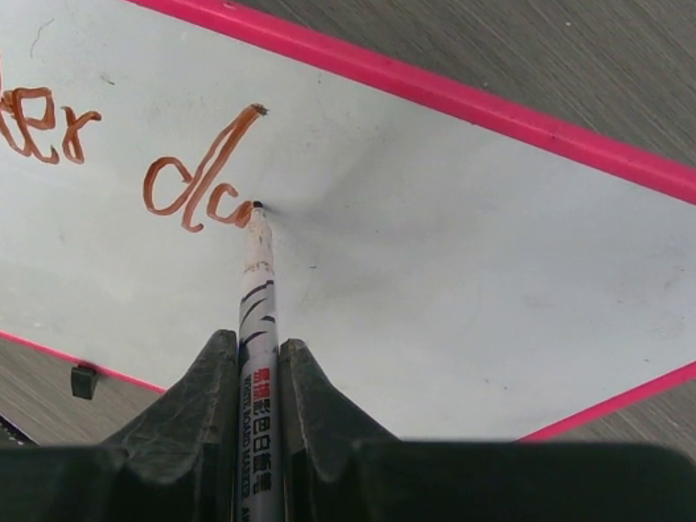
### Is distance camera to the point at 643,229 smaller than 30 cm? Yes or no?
Yes

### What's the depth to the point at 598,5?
Roughly 36.1 cm

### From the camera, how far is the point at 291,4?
Roughly 34.4 cm

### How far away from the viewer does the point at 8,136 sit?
Roughly 17.5 cm

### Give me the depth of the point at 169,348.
Roughly 28.9 cm

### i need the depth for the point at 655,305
Roughly 18.1 cm

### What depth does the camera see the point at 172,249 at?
Roughly 21.1 cm

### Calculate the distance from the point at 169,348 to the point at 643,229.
Roughly 22.1 cm

